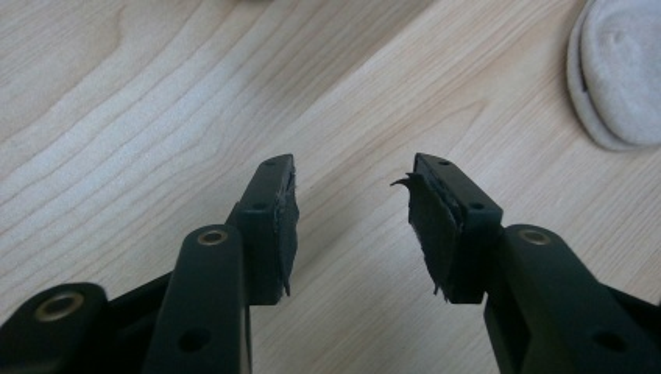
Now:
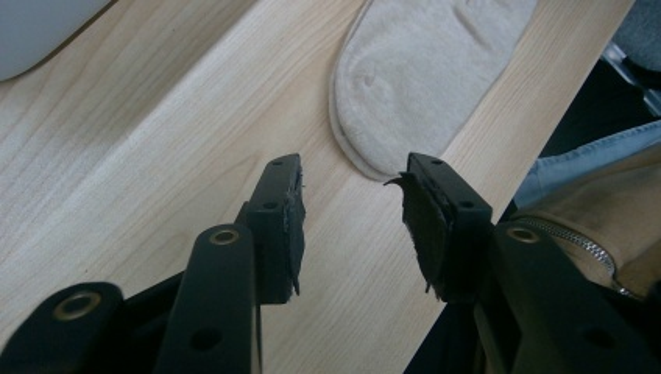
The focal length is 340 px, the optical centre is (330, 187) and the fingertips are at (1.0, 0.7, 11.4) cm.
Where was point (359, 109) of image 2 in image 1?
[603, 67]
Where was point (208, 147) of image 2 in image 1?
[436, 87]
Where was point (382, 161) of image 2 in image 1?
[628, 125]
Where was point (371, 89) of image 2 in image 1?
[619, 47]
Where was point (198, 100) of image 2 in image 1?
[423, 45]
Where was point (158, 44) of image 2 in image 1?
out of view
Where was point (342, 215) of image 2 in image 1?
[564, 180]
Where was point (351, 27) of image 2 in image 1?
out of view
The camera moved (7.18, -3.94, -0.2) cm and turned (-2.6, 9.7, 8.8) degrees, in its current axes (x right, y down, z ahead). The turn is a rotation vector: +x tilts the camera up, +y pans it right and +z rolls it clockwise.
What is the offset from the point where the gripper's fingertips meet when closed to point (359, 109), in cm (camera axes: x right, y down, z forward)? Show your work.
Same point in image 1: (603, 67)
Lens distortion: small
Corrected for the turn = (603, 67) rotated by (2.6, -9.7, -8.8) degrees = (503, 30)
Shift in x = 503 − 359 = 144 px
Pixels from centre = 503 − 330 = 173 px
Depth = (focal length × move right − pixels from centre × move ahead) ÷ shift = (340 × 7.18 − 173 × (-0.2)) ÷ 144 = (2441.2 − (-34.6)) ÷ 144 = 2475.8 ÷ 144 = 17.2 cm
Right of the camera = (x − centre x) × depth ÷ focal length = (359 − 330) × 17.2 ÷ 340 = 1.5 cm
Down from the camera = (y − centre y) × depth ÷ focal length = (109 − 187) × 17.2 ÷ 340 = -3.9 cm
Offset = (right, down, depth) − fingertips = (1.5, -3.9, 17.2) − (1.0, 0.7, 11.4) = (0.5, -4.6, 5.8) cm
If I closed now, would that point be between the fingertips? no
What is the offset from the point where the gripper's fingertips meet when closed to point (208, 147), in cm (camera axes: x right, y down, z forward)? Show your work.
Same point in image 1: (436, 87)
Lens distortion: small
Corrected for the turn = (436, 87) rotated by (2.6, -9.7, -8.8) degrees = (360, 63)
Shift in x = 360 − 208 = 152 px
Pixels from centre = 360 − 330 = 30 px
Depth = (focal length × move right − pixels from centre × move ahead) ÷ shift = (340 × 7.18 − 30 × (-0.2)) ÷ 152 = (2441.2 − (-6)) ÷ 152 = 2447.2 ÷ 152 = 16.1 cm
Right of the camera = (x − centre x) × depth ÷ focal length = (208 − 330) × 16.1 ÷ 340 = -5.8 cm
Down from the camera = (y − centre y) × depth ÷ focal length = (147 − 187) × 16.1 ÷ 340 = -1.9 cm
Offset = (right, down, depth) − fingertips = (-5.8, -1.9, 16.1) − (1.0, 0.7, 11.4) = (-6.8, -2.6, 4.7) cm
If I closed now, would that point be between the fingertips? no
